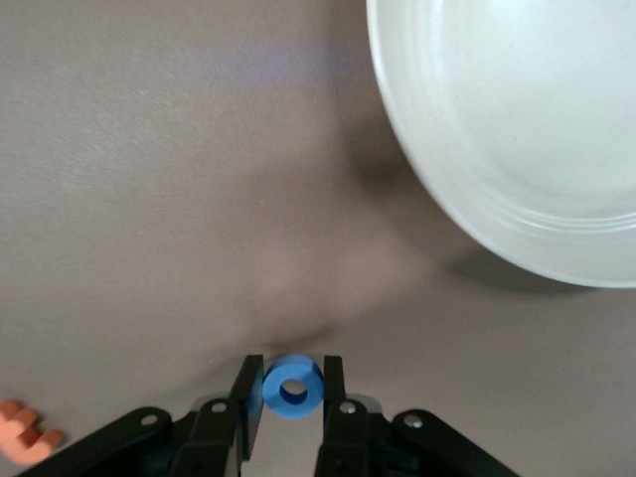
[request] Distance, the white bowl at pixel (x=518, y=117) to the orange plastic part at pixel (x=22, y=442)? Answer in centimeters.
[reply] 24.7 cm
